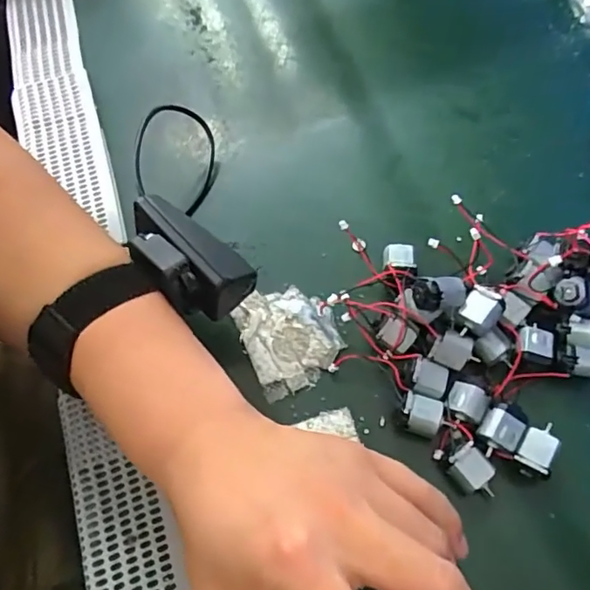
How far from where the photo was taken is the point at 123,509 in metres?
0.276

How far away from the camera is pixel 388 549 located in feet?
0.578

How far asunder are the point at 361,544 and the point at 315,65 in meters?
0.397

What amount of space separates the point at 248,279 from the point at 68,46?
0.291 meters

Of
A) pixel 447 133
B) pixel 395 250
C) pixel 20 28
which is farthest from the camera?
pixel 20 28

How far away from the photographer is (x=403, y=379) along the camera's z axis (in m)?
0.282

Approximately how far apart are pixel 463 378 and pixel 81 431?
8.07 inches

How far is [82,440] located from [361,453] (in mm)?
159

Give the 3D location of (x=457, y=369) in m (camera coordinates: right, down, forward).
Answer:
(0.085, 0.039, 0.282)

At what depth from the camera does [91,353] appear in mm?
231

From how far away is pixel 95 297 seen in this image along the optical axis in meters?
0.248

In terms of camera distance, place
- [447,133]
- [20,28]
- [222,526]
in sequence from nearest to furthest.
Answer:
[222,526] → [447,133] → [20,28]

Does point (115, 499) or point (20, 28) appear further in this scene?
point (20, 28)

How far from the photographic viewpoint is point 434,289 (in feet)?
0.893

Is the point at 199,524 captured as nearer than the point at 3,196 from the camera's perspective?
Yes

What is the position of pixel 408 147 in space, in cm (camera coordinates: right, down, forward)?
(7.8, -10.1, 37.2)

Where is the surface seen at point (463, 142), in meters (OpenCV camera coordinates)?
(0.112, -0.101, 0.359)

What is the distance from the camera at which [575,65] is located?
1.214 ft

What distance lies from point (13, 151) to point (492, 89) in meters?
0.301

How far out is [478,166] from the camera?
0.354 metres

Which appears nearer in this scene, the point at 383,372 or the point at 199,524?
the point at 199,524

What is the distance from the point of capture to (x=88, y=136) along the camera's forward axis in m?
0.382

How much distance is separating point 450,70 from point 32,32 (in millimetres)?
330
